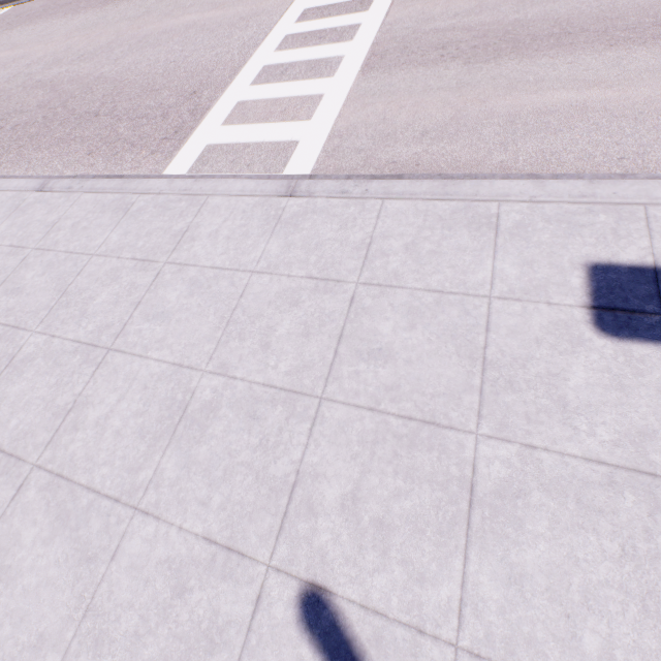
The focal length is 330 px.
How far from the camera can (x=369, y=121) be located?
5289mm

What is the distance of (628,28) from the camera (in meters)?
5.04

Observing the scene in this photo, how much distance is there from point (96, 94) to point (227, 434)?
1043cm

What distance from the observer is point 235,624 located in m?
2.20

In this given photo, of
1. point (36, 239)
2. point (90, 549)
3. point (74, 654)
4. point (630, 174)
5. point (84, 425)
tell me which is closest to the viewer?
point (74, 654)

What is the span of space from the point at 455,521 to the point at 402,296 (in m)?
1.89

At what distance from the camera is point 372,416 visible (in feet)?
8.82

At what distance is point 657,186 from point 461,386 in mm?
2827

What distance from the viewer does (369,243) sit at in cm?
363

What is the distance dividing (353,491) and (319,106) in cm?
618

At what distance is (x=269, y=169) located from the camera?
5215mm

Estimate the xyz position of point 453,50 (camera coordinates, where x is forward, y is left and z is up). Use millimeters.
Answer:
(5828, -2176, 4945)

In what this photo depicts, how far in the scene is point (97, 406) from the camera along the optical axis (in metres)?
3.33

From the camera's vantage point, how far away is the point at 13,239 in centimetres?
532

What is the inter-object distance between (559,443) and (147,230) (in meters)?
5.26

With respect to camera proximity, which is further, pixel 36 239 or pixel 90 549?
pixel 36 239

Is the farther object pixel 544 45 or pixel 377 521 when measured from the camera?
pixel 544 45

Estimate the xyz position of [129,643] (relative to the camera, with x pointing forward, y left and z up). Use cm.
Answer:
(228, 138, -216)

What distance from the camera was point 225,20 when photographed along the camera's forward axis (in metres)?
9.34

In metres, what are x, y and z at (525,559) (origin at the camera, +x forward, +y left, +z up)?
(2.05, -1.21, -1.42)

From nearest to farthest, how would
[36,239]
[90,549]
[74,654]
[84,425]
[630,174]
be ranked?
[74,654] < [90,549] < [84,425] < [630,174] < [36,239]

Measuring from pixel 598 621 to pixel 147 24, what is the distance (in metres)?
16.6

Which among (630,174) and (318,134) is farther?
(318,134)
